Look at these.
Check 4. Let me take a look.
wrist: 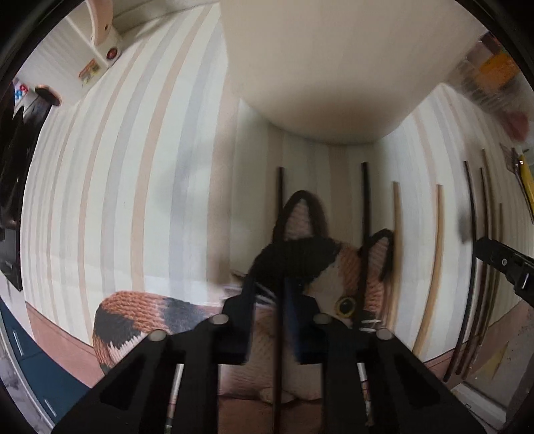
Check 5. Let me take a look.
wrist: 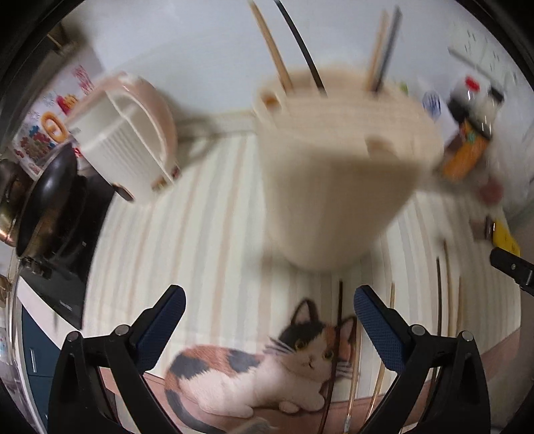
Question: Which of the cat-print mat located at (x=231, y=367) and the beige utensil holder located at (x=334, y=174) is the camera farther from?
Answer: cat-print mat

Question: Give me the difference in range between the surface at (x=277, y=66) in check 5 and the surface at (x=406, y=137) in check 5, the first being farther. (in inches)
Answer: 1.3

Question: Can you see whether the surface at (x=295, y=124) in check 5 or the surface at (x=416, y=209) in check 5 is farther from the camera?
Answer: surface at (x=416, y=209) in check 5

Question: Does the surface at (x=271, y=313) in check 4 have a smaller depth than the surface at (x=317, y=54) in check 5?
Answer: Yes

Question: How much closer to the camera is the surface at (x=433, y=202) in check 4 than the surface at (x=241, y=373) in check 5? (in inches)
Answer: 3.4

